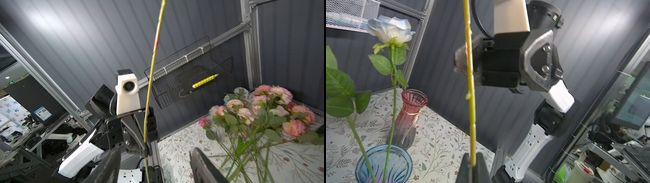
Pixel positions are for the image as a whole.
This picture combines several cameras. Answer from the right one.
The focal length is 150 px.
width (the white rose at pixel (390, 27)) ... 2.2 inches
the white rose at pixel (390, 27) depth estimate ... 12.2 inches
